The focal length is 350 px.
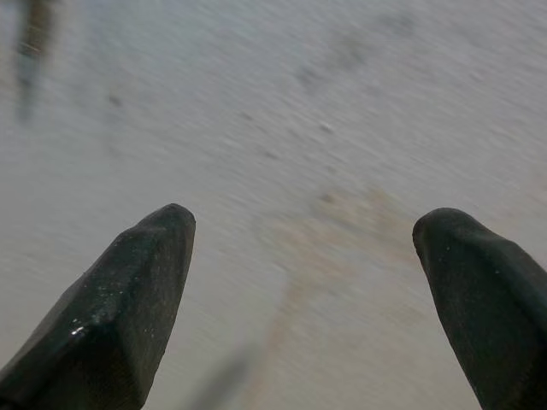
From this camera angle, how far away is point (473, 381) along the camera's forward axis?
0.246ft

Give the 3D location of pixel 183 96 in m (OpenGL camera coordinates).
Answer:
(-0.045, 0.053, -0.173)

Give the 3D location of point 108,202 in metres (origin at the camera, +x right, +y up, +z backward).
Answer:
(-0.099, -0.001, -0.206)

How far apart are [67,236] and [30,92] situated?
9.0cm

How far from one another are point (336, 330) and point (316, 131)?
0.402 ft

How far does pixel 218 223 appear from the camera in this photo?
0.645ft

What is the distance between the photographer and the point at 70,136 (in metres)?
0.195

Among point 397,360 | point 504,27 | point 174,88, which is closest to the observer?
point 504,27

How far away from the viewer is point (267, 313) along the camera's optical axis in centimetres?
21.4

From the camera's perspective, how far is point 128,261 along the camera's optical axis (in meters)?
0.068

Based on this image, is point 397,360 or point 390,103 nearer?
point 390,103

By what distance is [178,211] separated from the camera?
96 millimetres

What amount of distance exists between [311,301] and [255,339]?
0.049m

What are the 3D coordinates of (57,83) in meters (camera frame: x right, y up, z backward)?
(-0.116, 0.064, -0.184)

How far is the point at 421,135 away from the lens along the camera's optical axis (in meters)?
0.160

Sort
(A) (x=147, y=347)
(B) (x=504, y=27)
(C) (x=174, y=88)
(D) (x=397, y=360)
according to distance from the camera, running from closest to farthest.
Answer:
(A) (x=147, y=347), (B) (x=504, y=27), (C) (x=174, y=88), (D) (x=397, y=360)

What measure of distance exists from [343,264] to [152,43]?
0.152m

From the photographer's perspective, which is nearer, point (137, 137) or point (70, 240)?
point (137, 137)

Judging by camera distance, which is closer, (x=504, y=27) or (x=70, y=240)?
(x=504, y=27)

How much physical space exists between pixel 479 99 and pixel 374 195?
62 mm

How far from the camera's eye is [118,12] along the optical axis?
164mm

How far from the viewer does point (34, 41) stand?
17.8 centimetres
